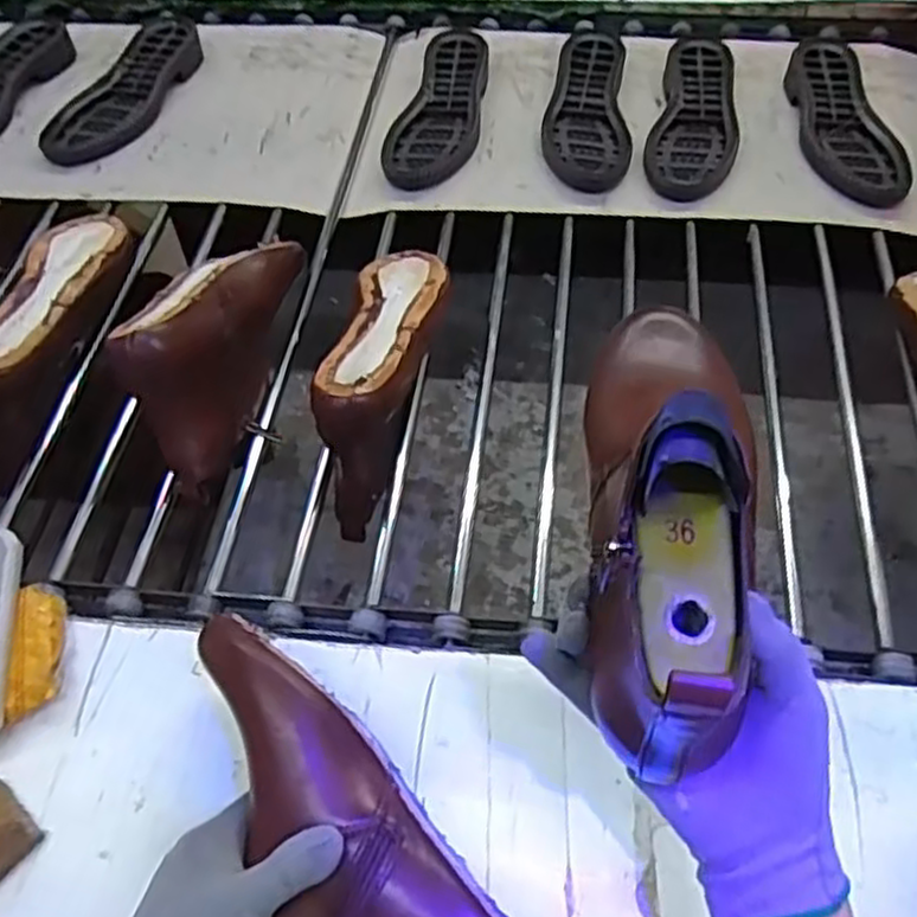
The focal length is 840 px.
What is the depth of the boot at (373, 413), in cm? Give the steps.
Edge pixels: (433, 254), (344, 540)
Real span ≈ 24.4 cm
Span in the image = √((433 - 344)² + (540 - 254)²) = 300 px
Distance from the camera = focal length · real span / span in the image = 840 · 24.4 / 300 = 68.3 cm
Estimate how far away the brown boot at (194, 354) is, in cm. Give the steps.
Edge pixels: (281, 240), (190, 497)
Real span ≈ 21.9 cm
Span in the image = √((281 - 190)² + (497 - 240)²) = 273 px
Distance from the camera = focal length · real span / span in the image = 840 · 21.9 / 273 = 67.4 cm
